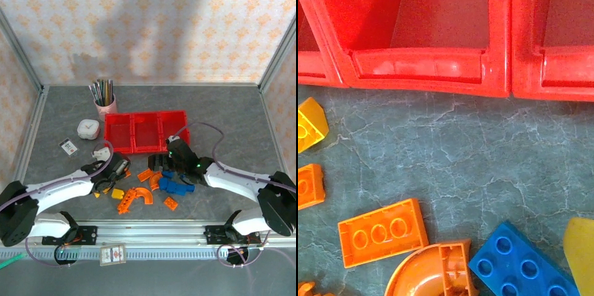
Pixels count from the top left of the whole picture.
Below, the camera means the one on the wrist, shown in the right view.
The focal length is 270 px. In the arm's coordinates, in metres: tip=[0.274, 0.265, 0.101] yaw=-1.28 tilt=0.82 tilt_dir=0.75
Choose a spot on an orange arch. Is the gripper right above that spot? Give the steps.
Orange arch: at (424, 279)
Spot straight below the gripper: (488, 217)
Error right in the picture: about -0.039 m
Error up in the picture: about -0.036 m
Picture right, in the arm's axes = (cos(yaw), sin(yaw)) = (cos(-1.28), sin(-1.28)) = (0.287, -0.958)
Picture up, in the arm's axes = (-sin(yaw), cos(yaw)) = (0.958, 0.287)
Move = error right * picture right + error up * picture up = -0.039 * (0.287, -0.958) + (-0.036) * (0.958, 0.287) = (-0.046, 0.027) m
New position = tip + move = (0.274, 0.265) + (-0.046, 0.027) = (0.228, 0.292) m
Distance to move = sqrt((-0.046)^2 + 0.027^2) = 0.053 m
Lined up (within 0.02 m)? 0.053 >= 0.02, so no
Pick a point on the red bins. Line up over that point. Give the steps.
Red bins: at (421, 64)
Spot straight below the gripper: (488, 217)
Error right in the picture: about -0.027 m
Error up in the picture: about 0.093 m
Picture right, in the arm's axes = (cos(yaw), sin(yaw)) = (cos(-1.28), sin(-1.28)) = (0.287, -0.958)
Picture up, in the arm's axes = (-sin(yaw), cos(yaw)) = (0.958, 0.287)
Move = error right * picture right + error up * picture up = -0.027 * (0.287, -0.958) + 0.093 * (0.958, 0.287) = (0.081, 0.053) m
New position = tip + move = (0.274, 0.265) + (0.081, 0.053) = (0.355, 0.318) m
Distance to move = sqrt(0.081^2 + 0.053^2) = 0.097 m
Lined up before moving (within 0.02 m)? 0.097 >= 0.02, so no
